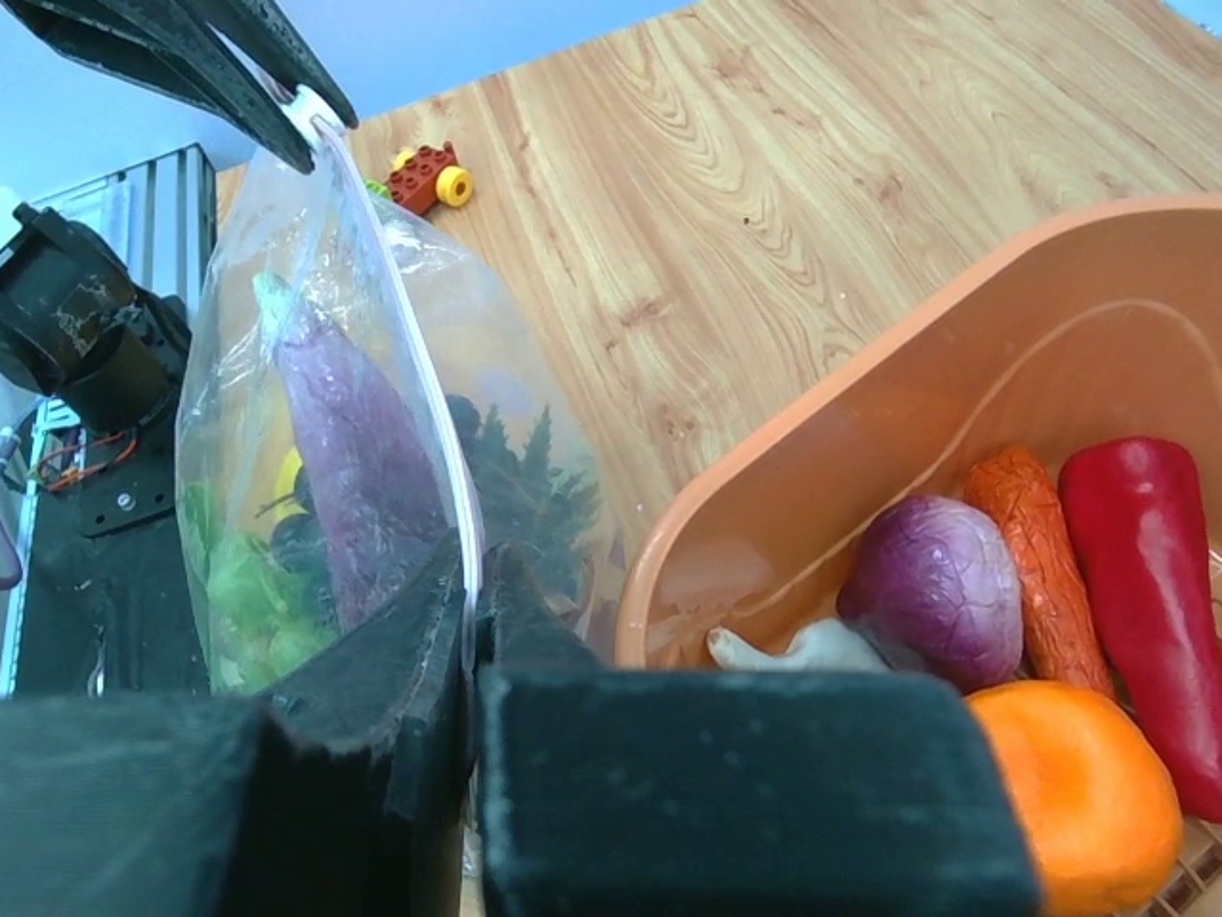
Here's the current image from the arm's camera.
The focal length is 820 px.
the red pepper located at (1131, 488) depth value (centimetres): 31.3
object length the red pepper located at (1131, 488) (centimetres): 13.6
distance the red pepper located at (1131, 488) to the purple eggplant located at (371, 478) (centimetres): 29.7
the purple eggplant located at (371, 478) range from camera (centimetres): 19.4
